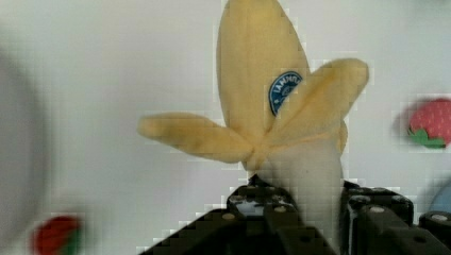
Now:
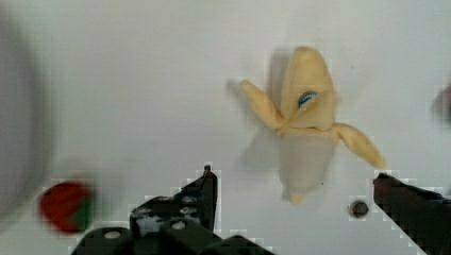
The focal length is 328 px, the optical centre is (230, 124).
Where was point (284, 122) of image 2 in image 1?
moved
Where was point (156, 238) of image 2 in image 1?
on the gripper
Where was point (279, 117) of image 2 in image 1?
moved
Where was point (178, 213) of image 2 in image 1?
on the gripper
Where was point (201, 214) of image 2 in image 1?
on the gripper
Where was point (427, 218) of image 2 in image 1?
on the gripper
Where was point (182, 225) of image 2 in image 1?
on the gripper
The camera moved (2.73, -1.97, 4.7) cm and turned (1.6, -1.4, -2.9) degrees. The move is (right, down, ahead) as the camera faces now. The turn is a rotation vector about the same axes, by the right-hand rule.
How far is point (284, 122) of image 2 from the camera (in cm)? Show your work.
Same point in image 1: it moved, so can't triangulate
Depth by eye ≈ 27.0 cm
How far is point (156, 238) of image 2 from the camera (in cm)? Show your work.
Same point in image 1: it moves with the camera, so can't triangulate
Depth by eye ≈ 10.2 cm
